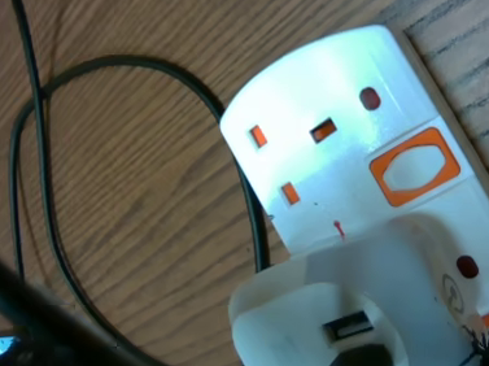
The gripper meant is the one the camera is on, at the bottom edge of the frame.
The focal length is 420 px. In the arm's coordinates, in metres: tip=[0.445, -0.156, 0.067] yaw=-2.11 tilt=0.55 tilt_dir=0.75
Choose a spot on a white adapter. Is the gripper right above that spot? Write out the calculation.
White adapter: at (348, 296)
Spot straight below the gripper: (310, 325)
Error right in the picture: about 0.010 m
Error up in the picture: about 0.011 m
Picture right, in the arm's axes = (cos(yaw), sin(yaw)) = (cos(-2.11), sin(-2.11)) = (-0.513, -0.858)
Picture up, in the arm's axes = (-sin(yaw), cos(yaw)) = (0.858, -0.513)
Move = error right * picture right + error up * picture up = 0.010 * (-0.513, -0.858) + 0.011 * (0.858, -0.513) = (0.004, -0.014) m
Goal = tip + move = (0.445, -0.156) + (0.004, -0.014) = (0.449, -0.170) m
Length of the move = sqrt(0.004^2 + (-0.014)^2) = 0.015 m
Lined up (within 0.02 m)? 0.015 < 0.02, so yes
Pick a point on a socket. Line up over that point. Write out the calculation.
Socket: at (336, 116)
Spot straight below the gripper: (310, 325)
Error right in the picture: about -0.009 m, ignoring height (the point only appears right of the landing spot because of the viewpoint)
Error up in the picture: about 0.050 m
Picture right, in the arm's axes = (cos(yaw), sin(yaw)) = (cos(-2.11), sin(-2.11)) = (-0.513, -0.858)
Picture up, in the arm's axes = (-sin(yaw), cos(yaw)) = (0.858, -0.513)
Move = error right * picture right + error up * picture up = -0.009 * (-0.513, -0.858) + 0.050 * (0.858, -0.513) = (0.048, -0.018) m
Goal = tip + move = (0.445, -0.156) + (0.048, -0.018) = (0.493, -0.174) m
Length of the move = sqrt(0.048^2 + (-0.018)^2) = 0.051 m
Lined up already (within 0.02 m)? 0.051 >= 0.02, so no
